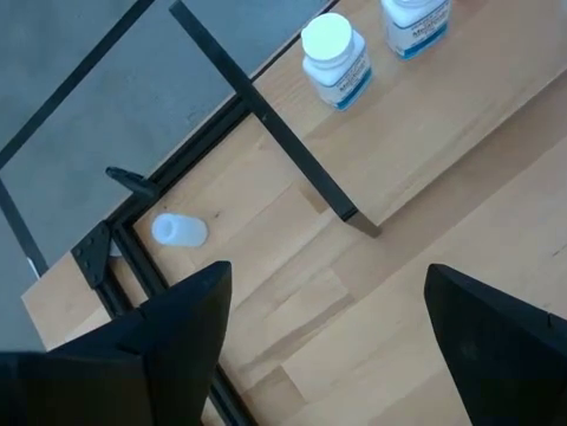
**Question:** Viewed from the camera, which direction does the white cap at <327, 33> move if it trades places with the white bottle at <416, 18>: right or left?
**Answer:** right

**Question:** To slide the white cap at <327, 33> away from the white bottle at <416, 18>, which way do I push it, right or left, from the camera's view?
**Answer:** left

